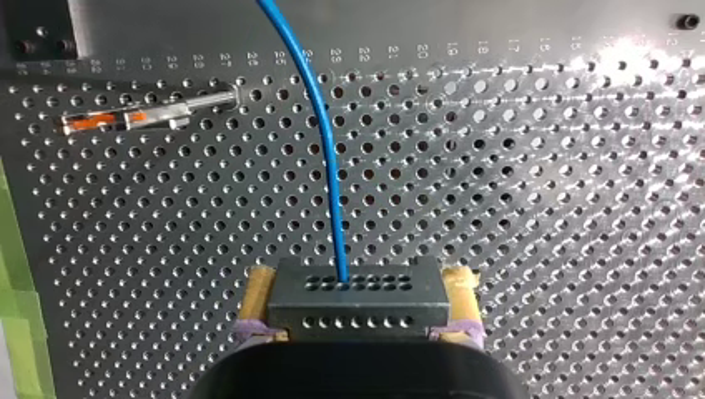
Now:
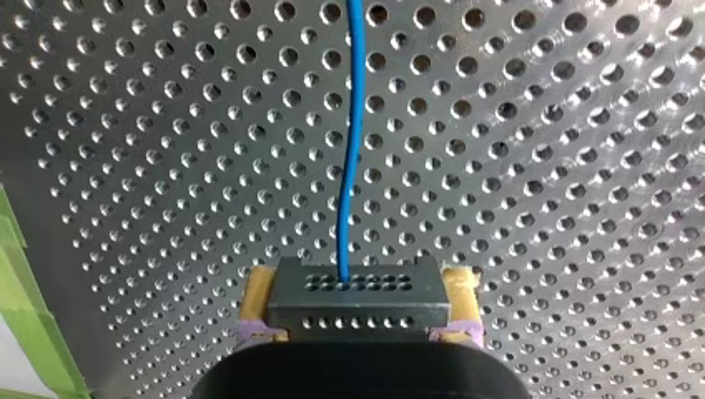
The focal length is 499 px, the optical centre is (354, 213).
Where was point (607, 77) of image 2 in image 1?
out of view
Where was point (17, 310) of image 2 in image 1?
out of view
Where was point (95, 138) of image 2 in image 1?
out of view
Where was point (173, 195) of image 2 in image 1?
out of view
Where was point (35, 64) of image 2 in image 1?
out of view
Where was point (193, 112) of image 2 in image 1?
out of view
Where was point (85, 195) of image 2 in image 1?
out of view
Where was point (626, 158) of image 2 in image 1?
out of view
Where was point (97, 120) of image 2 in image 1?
out of view
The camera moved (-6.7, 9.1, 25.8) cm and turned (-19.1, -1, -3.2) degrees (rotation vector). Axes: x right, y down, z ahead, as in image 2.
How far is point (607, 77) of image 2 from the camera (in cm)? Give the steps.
In image 1: out of view, so can't triangulate
Depth ~ 21.8 cm
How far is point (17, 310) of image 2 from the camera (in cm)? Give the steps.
In image 1: out of view, so can't triangulate
Depth ~ 37.9 cm
